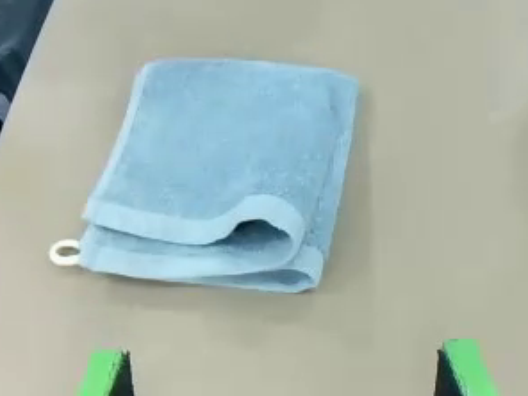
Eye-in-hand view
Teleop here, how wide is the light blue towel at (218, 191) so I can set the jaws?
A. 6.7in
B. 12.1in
A.
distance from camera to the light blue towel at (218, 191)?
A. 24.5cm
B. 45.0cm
B.
